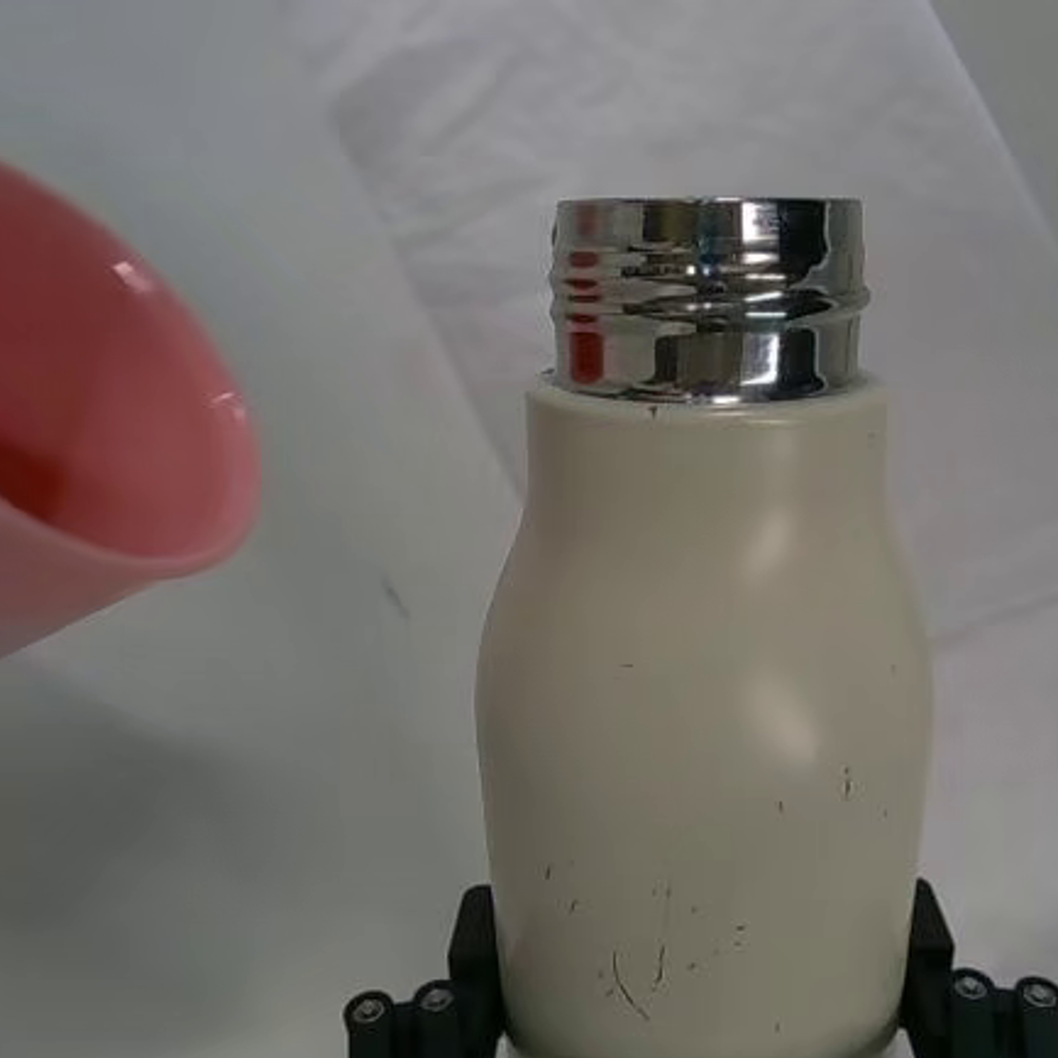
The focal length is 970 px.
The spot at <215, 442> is 8.2 centimetres above the table.
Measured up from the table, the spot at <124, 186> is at 0.0 centimetres.
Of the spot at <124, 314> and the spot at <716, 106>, the spot at <716, 106> is higher.
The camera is 17.7 centimetres above the table.
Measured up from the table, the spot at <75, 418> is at 6.2 centimetres.
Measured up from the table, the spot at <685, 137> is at 16.1 centimetres.
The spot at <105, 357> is 7.3 centimetres above the table.
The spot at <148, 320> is 8.3 centimetres above the table.
